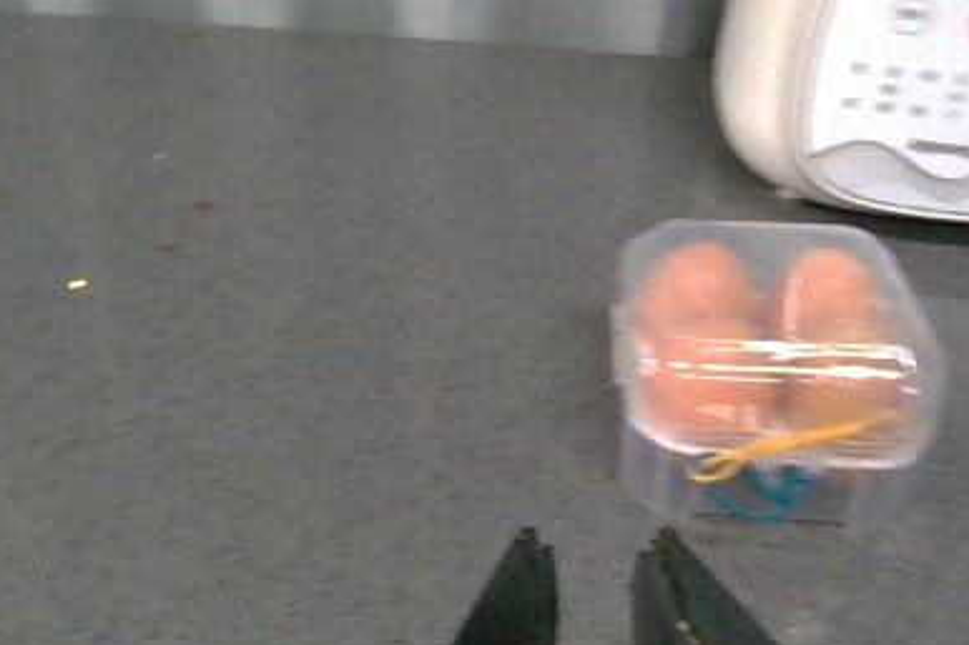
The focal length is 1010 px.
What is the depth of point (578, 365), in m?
0.404
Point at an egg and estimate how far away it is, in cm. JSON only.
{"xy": [709, 387], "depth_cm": 31.0}
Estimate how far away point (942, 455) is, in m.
0.368
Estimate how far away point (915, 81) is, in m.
0.451
